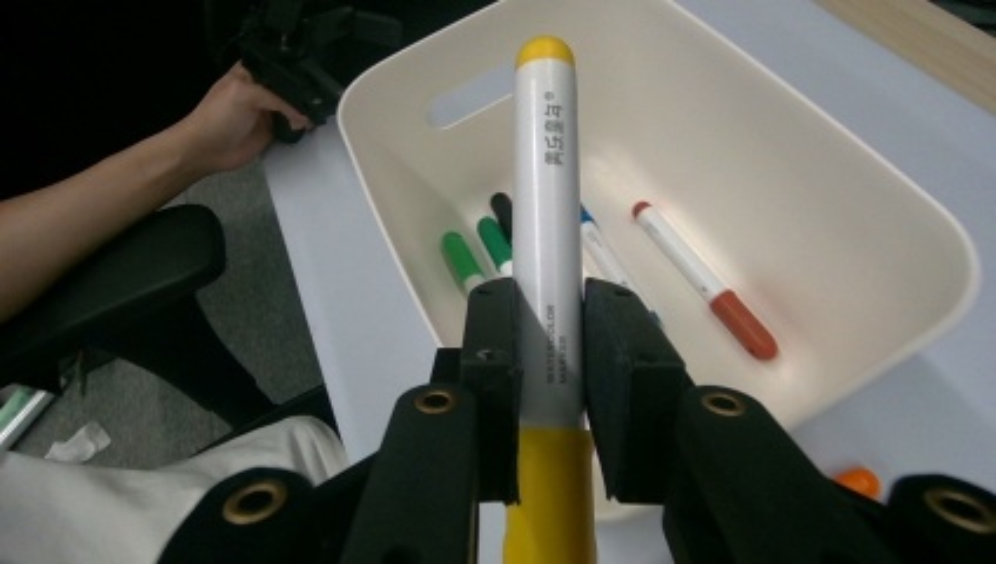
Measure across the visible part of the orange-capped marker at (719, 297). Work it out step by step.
Actual span ≈ 13.0 cm
Edges: (637, 203), (770, 355)
Apparent span = sqrt((770 - 637)^2 + (355 - 203)^2) = 202 px
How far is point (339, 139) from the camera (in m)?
0.478
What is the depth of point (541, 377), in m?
0.094
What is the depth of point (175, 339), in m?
0.479
